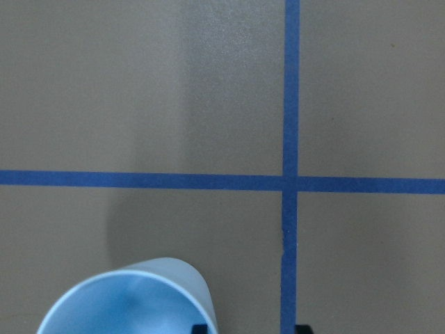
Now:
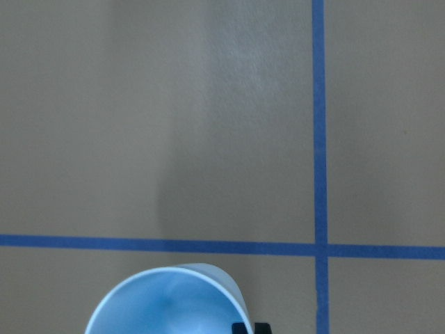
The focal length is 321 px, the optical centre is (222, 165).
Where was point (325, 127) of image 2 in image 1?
[298, 37]
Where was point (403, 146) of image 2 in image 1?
[390, 60]
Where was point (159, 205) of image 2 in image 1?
[94, 131]
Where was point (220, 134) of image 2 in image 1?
[170, 44]
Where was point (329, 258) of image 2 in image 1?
[298, 193]
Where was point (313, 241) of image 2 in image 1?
[280, 173]
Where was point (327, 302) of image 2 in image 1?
[296, 244]
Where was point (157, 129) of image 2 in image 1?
[92, 37]
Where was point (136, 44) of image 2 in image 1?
out of view
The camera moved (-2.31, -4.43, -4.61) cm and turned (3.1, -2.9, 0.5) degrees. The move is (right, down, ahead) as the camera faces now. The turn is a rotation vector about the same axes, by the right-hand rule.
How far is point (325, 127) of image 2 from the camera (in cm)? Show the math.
In image 1: (298, 37)
Lens distortion: small
With the camera's turn undone = (298, 37) rotated by (-3.1, 2.9, -0.5) degrees = (313, 54)
Parallax in y = 54 − 127 = -73 px
Pixels from centre = 54 − 165 = -111 px
Depth = (focal length × move down − pixels from centre × move ahead) / parallax = (321 × (-4.43) − (-111) × (-4.61)) / (-73) = (-1422.03 − 511.71) / (-73) = -1933.74 / (-73) = 26.5 cm
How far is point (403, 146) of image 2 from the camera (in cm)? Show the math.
In image 1: (390, 60)
Lens distortion: small
With the camera's turn undone = (390, 60) rotated by (-3.1, 2.9, -0.5) degrees = (407, 75)
Parallax in y = 75 − 146 = -71 px
Pixels from centre = 75 − 165 = -90 px
Depth = (focal length × move down − pixels from centre × move ahead) / parallax = (321 × (-4.43) − (-90) × (-4.61)) / (-71) = (-1422.03 − 414.9) / (-71) = -1836.93 / (-71) = 25.9 cm
